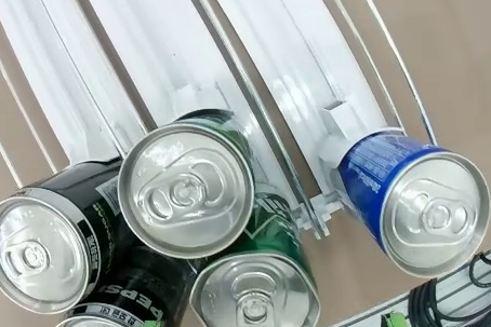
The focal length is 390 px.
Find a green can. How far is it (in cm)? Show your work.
Location: (253, 299)
Edge pixels: (192, 291), (305, 256)
Span in pixels = √((305 - 192)² + (291 - 256)²) = 118 px
Actual span ≈ 4.7 cm
Depth = focal length × actual span / span in pixels = 390 × 4.7 / 118 = 15.5 cm
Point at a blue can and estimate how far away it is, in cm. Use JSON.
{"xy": [420, 196], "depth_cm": 13.5}
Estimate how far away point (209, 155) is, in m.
0.14
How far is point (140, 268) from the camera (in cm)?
20.0
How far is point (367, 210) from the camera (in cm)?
15.1
